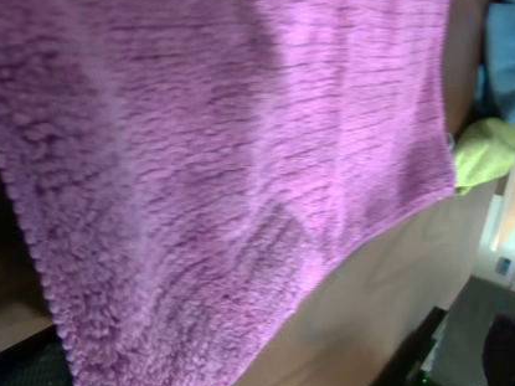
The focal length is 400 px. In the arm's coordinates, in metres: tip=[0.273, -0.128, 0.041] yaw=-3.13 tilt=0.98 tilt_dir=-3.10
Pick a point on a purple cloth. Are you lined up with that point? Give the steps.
Purple cloth: at (204, 99)
Spot straight below the gripper: (156, 263)
Gap right in the image ≈ 0.028 m
Gap up in the image ≈ 0.043 m
Image right, in the arm's axes = (cos(yaw), sin(yaw)) = (cos(-3.13), sin(-3.13)) = (-1.000, -0.012)
Image up, in the arm's axes = (-sin(yaw), cos(yaw)) = (0.012, -1.000)
Move = gap right · image right + gap up · image up = 0.028 · (-1.000, -0.012) + 0.043 · (0.012, -1.000) = (-0.027, -0.043) m
Target = tip + move = (0.273, -0.128) + (-0.027, -0.043) = (0.246, -0.171) m
Length of the move = √((-0.027)² + (-0.043)²) = 0.051 m
Lined up (within 0.02 m)? 0.051 ≥ 0.02, so no
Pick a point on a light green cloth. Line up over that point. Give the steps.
Light green cloth: at (490, 142)
Spot straight below the gripper: (156, 263)
Gap right in the image ≈ 0.396 m
Gap up in the image ≈ -0.061 m (as if seen from straight overhead; perspective puts the point's pixel above the landing spot)
Image right, in the arm's axes = (cos(yaw), sin(yaw)) = (cos(-3.13), sin(-3.13)) = (-1.000, -0.012)
Image up, in the arm's axes = (-sin(yaw), cos(yaw)) = (0.012, -1.000)
Move = gap right · image right + gap up · image up = 0.396 · (-1.000, -0.012) + (-0.061) · (0.012, -1.000) = (-0.397, 0.056) m
Target = tip + move = (0.273, -0.128) + (-0.397, 0.056) = (-0.124, -0.072) m
Length of the move = √((-0.397)² + 0.056²) = 0.401 m
Lined up before moving (within 0.02 m)? 0.401 ≥ 0.02, so no
